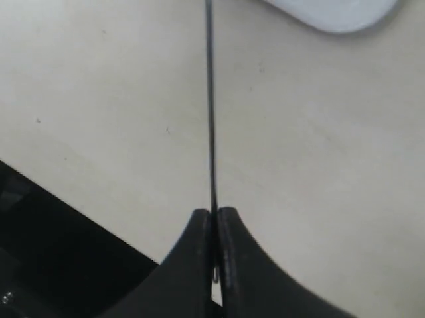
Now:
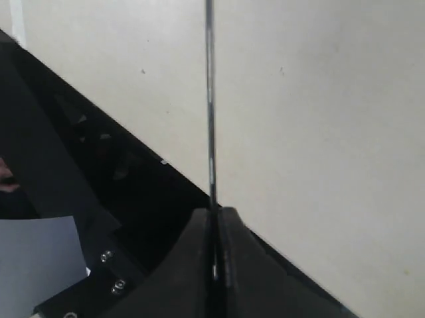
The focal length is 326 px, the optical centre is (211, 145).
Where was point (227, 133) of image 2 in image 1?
[125, 178]
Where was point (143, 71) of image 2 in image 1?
[38, 121]
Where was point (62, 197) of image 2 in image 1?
out of view
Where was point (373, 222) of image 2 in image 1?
hidden
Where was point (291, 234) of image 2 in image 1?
hidden
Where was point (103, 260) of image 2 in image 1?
[5, 302]
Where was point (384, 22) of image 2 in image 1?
[238, 102]
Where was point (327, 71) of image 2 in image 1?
[202, 134]
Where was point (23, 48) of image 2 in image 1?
out of view
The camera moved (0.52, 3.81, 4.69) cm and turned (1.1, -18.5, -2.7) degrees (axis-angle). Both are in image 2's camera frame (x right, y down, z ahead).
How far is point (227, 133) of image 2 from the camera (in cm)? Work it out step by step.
In image 1: (125, 178)
Lens distortion: small
Corrected for the turn = (125, 178) rotated by (-1.1, 18.5, 2.7) degrees = (231, 182)
Parallax in y = 182 - 133 = 49 px
Pixels from centre = 182 - 145 = 37 px
Depth = (focal length × move down - pixels from centre × move ahead) / parallax = (326 × 3.81 - 37 × 4.69) / 49 = (1242.06 - 173.53) / 49 = 1068.53 / 49 = 21.8 cm
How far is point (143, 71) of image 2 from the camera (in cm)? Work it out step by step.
In image 1: (38, 121)
Lens distortion: small
Corrected for the turn = (38, 121) rotated by (-1.1, 18.5, 2.7) degrees = (158, 125)
Parallax in y = 125 - 71 = 54 px
Pixels from centre = 125 - 145 = -20 px
Depth = (focal length × move down - pixels from centre × move ahead) / parallax = (326 × 3.81 - (-20) × 4.69) / 54 = (1242.06 - (-93.8)) / 54 = 1335.86 / 54 = 24.7 cm
